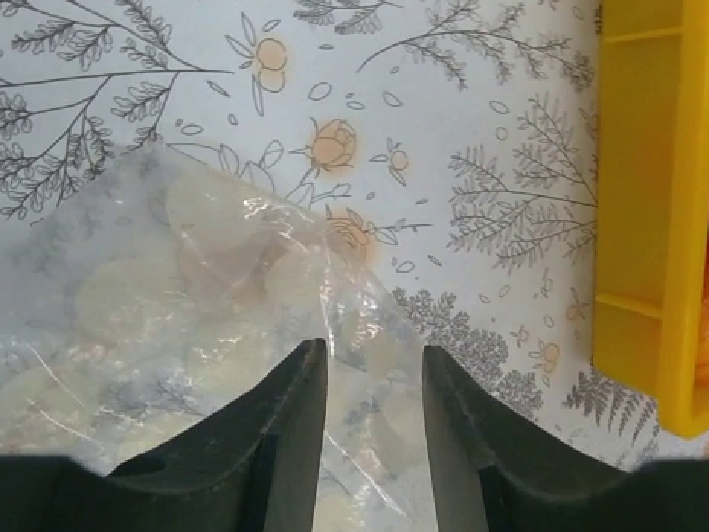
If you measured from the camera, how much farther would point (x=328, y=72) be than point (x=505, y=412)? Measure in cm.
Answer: 12.0
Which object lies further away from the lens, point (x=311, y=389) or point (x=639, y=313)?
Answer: point (x=639, y=313)
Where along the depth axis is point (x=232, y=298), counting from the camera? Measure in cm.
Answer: 21.5
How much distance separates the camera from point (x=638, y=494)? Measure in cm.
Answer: 3.3
